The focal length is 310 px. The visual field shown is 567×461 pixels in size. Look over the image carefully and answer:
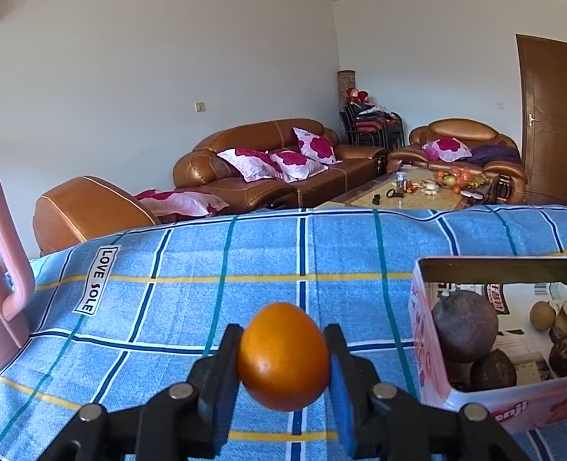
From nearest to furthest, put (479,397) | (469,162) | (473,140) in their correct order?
(479,397)
(469,162)
(473,140)

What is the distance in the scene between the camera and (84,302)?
0.28 metres

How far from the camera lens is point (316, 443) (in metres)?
0.14

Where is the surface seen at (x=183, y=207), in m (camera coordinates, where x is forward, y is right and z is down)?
(1.333, -0.451, -0.110)

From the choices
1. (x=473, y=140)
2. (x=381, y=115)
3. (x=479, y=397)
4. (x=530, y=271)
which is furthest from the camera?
(x=381, y=115)

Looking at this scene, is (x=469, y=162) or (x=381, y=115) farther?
(x=381, y=115)

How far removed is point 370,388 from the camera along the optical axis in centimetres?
7.3

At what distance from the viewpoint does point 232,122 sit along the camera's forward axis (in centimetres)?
276.7

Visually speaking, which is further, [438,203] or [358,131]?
[358,131]

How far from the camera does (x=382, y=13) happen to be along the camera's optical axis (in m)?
3.33

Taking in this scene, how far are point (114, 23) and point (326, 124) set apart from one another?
9.434 ft

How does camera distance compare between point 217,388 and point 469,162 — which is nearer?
point 217,388

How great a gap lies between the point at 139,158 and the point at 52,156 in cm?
69.9

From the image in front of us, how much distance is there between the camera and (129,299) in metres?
0.28

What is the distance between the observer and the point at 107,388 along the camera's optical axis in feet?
0.62

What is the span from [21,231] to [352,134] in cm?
363.2

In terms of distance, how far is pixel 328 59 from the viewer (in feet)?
12.31

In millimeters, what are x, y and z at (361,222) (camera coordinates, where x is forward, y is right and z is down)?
(309, 80, -9)

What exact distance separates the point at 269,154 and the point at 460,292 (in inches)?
93.68

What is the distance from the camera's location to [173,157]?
2.37m

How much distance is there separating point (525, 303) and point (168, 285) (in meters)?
0.35

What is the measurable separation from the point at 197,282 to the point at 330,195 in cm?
219.3

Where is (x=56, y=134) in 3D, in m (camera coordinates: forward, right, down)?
(1.596, -1.540, -0.694)
